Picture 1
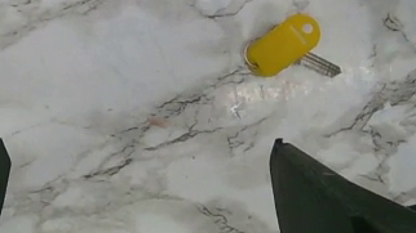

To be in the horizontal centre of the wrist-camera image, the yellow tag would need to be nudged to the left.
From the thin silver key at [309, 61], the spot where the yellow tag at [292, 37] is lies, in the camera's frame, 0.7 inches left, 0.4 inches up and 1.0 inches back.
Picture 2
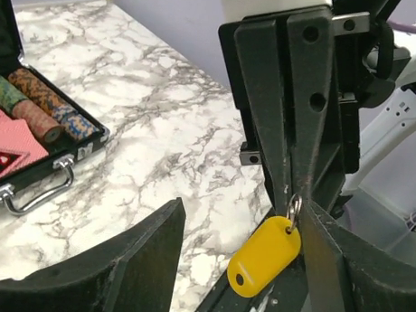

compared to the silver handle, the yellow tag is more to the right in this shot.
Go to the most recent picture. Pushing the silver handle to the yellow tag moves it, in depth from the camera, closer
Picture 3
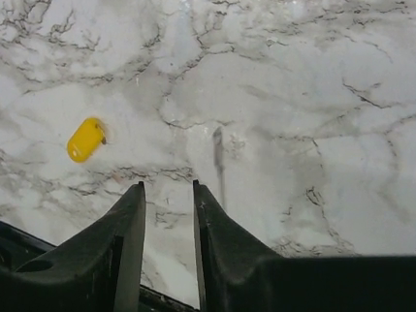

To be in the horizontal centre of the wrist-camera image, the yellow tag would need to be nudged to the right.
